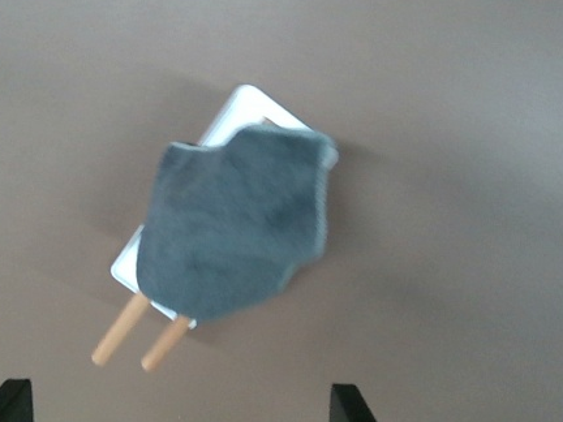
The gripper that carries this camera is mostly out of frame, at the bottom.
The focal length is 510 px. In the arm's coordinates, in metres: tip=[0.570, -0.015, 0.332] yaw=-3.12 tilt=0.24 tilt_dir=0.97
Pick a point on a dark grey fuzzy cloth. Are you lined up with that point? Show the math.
Dark grey fuzzy cloth: pixel (237, 209)
Spot straight below the gripper: (239, 229)
Offset right in the image ~ -0.001 m
Offset up in the image ~ 0.014 m
Image right, in the arm's axes = (cos(yaw), sin(yaw)) = (cos(-3.12), sin(-3.12)) = (-1.000, -0.022)
Image up, in the arm's axes = (-sin(yaw), cos(yaw)) = (0.022, -1.000)
Move = offset right * image right + offset up * image up = -0.001 * (-1.000, -0.022) + 0.014 * (0.022, -1.000) = (0.001, -0.014) m
New position = tip + move = (0.570, -0.015) + (0.001, -0.014) = (0.571, -0.029) m
Distance to move = sqrt(0.001**2 + (-0.014)**2) = 0.014 m
Lined up (within 0.02 m)? 0.014 < 0.02, so yes
